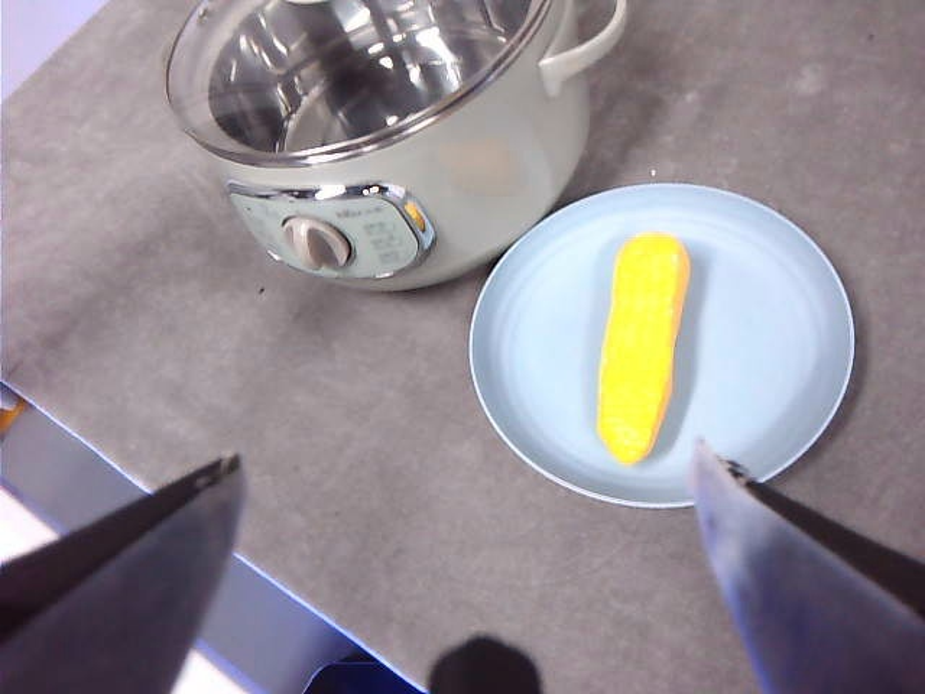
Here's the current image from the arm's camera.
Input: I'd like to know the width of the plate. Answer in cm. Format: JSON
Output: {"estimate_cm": 19.7}
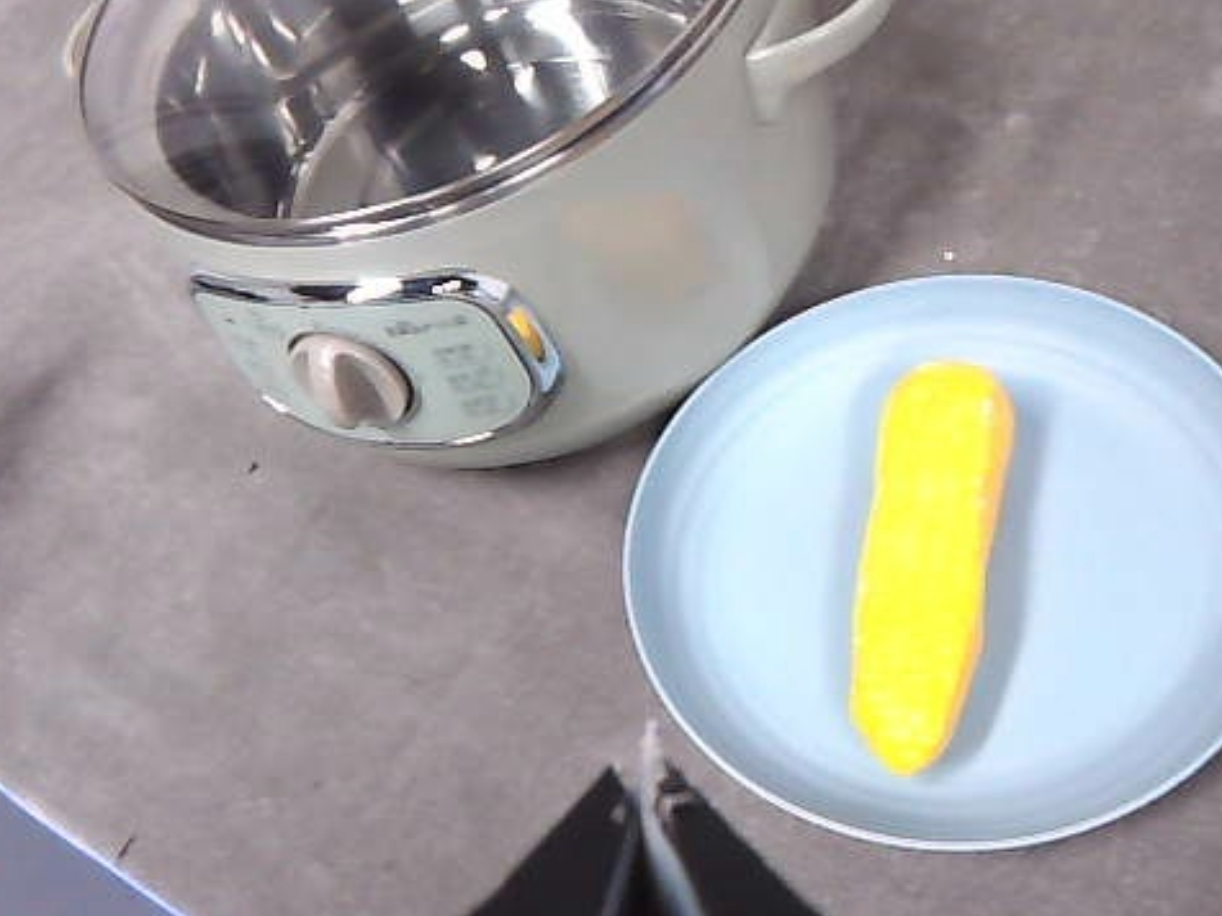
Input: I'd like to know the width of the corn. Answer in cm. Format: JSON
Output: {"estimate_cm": 3.6}
